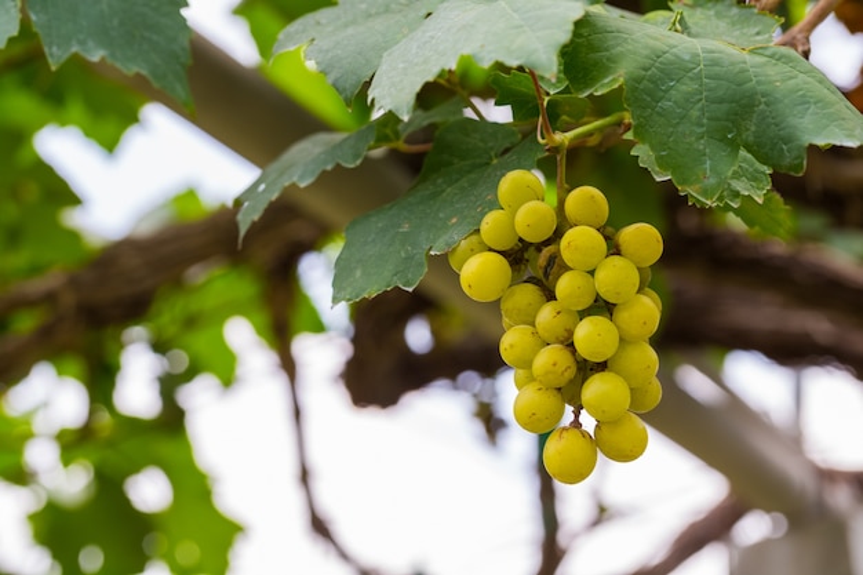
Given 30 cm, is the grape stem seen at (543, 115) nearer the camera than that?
No.
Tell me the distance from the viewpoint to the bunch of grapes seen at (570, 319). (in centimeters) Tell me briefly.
Estimated at 53.3 cm.
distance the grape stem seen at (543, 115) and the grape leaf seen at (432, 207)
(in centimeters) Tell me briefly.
approx 5.8 cm
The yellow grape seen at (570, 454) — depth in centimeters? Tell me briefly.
That's 51.6 cm.
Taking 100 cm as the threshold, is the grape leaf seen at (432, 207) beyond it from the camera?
No.
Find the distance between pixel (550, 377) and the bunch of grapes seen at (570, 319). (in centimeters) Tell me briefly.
Close to 2.2 cm.
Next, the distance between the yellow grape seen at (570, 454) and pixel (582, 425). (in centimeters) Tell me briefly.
It's about 1.5 cm.
